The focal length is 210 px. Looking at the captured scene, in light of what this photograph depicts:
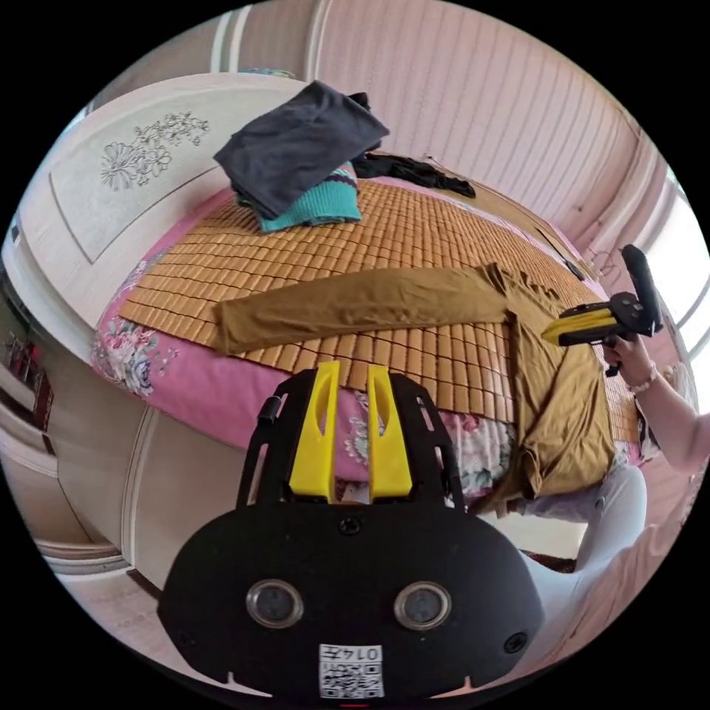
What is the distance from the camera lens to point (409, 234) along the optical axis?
0.504 meters

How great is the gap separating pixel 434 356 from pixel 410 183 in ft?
3.173

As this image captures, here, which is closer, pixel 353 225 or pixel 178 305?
pixel 178 305

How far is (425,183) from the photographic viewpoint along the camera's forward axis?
77.5 cm

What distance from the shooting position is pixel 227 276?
36.4cm

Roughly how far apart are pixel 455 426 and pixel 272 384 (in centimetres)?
28.3

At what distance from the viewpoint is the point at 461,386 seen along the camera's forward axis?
0.319 meters

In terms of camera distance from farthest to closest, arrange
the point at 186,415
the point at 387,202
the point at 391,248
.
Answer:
1. the point at 387,202
2. the point at 391,248
3. the point at 186,415

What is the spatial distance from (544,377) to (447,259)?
371 mm

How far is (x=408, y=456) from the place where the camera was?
0.070 meters

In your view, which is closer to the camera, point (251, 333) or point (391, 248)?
point (251, 333)

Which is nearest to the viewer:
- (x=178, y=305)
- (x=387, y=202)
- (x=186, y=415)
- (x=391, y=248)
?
(x=186, y=415)

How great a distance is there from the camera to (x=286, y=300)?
0.347m

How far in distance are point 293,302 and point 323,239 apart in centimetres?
21.3

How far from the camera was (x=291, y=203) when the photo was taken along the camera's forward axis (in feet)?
1.346

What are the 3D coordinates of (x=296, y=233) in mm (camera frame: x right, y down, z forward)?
(-152, -321, 447)

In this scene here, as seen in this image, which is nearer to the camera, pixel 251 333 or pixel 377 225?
pixel 251 333

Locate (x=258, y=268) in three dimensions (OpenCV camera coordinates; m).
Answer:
(-0.207, -0.195, 0.379)

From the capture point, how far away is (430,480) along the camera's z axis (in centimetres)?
6.2

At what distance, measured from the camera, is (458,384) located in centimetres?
32.1

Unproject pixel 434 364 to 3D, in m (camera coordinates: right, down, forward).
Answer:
(0.126, 0.004, 0.331)

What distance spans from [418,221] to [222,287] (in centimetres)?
59.3

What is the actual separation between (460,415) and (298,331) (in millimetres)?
291
